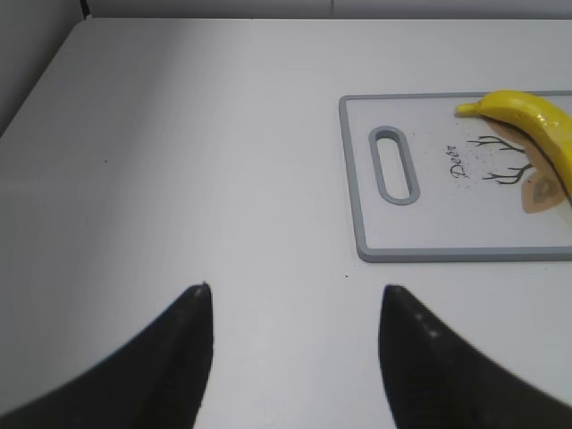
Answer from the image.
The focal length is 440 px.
How far does the camera sit from the board at x=429, y=247?
38.9 cm.
distance from camera to the surface at x=202, y=193?
44.0 cm.
Out of the surface at x=282, y=34 and the surface at x=416, y=93, which one is the farther away?
The surface at x=282, y=34.
From where this photo was taken, how far away is the surface at x=278, y=408?
31.3 cm.
Depth to the surface at x=217, y=160, please.
46.8 cm.
